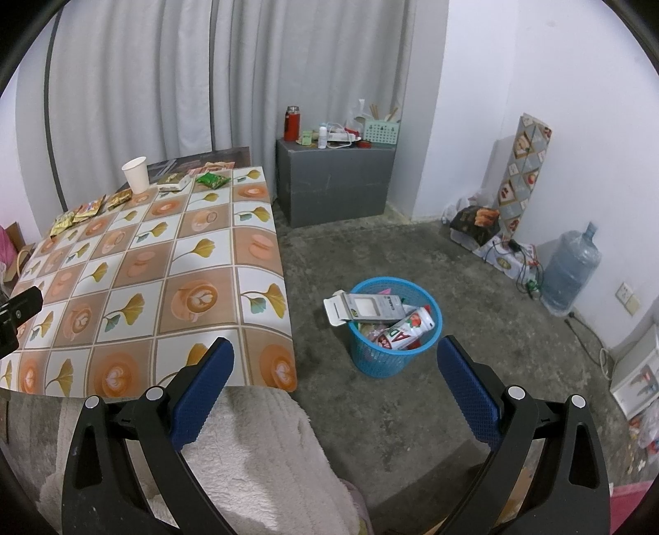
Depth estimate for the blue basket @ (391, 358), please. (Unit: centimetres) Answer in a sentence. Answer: The depth of the blue basket @ (391, 358) is 55.5 centimetres.
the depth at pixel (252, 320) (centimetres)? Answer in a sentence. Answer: The depth of pixel (252, 320) is 25.8 centimetres.
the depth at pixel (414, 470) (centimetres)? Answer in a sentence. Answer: The depth of pixel (414, 470) is 47.2 centimetres.
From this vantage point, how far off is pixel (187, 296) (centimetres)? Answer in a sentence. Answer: The distance from the camera to pixel (187, 296) is 26.0 centimetres.
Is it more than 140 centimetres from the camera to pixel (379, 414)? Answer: no
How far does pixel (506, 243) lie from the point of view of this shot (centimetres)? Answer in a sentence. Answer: In camera coordinates, pixel (506, 243) has a depth of 113.1 centimetres.
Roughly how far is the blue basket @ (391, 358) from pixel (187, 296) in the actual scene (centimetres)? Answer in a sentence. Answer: The distance of the blue basket @ (391, 358) from pixel (187, 296) is about 46.0 centimetres.
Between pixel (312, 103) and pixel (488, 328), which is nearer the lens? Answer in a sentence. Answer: Pixel (488, 328) and pixel (312, 103) differ in depth, and the closer of them is pixel (488, 328).
